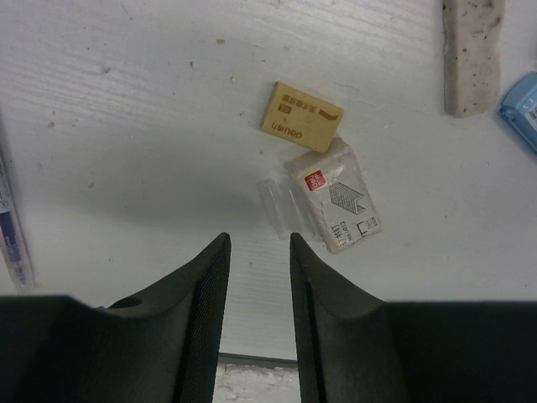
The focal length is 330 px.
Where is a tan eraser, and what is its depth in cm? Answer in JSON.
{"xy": [302, 116], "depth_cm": 14.4}
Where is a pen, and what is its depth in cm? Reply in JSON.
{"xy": [13, 227], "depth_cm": 16.1}
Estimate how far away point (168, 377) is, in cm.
6.6
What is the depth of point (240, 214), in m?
0.17
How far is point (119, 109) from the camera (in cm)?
14.5
